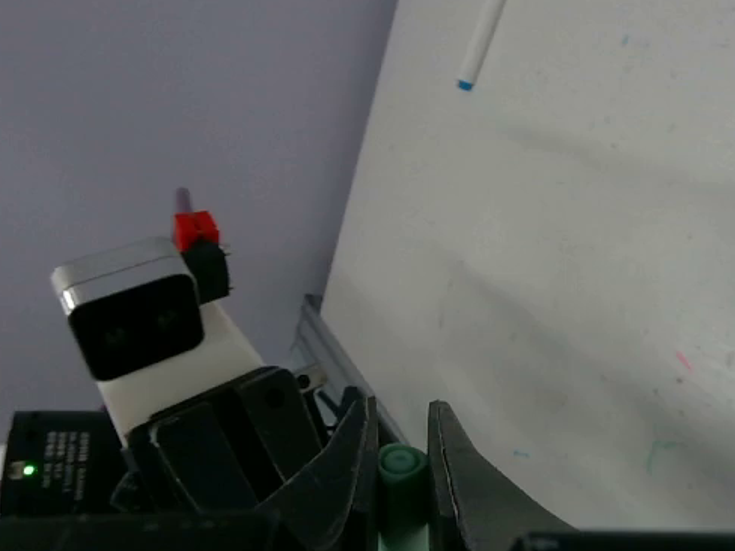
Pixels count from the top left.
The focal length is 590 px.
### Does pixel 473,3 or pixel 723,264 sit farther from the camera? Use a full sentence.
Of pixel 473,3 and pixel 723,264, the more remote from the camera is pixel 473,3.

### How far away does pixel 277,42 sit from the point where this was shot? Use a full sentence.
Pixel 277,42 sits 662 millimeters from the camera.

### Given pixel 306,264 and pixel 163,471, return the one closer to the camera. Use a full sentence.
Of pixel 306,264 and pixel 163,471, the shallower in depth is pixel 163,471.

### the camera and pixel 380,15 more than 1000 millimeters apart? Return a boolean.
false

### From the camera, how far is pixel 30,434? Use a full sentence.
From the lens, pixel 30,434 is about 260 millimeters away.

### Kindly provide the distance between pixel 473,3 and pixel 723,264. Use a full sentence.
Measured point to point, pixel 473,3 and pixel 723,264 are 335 millimeters apart.

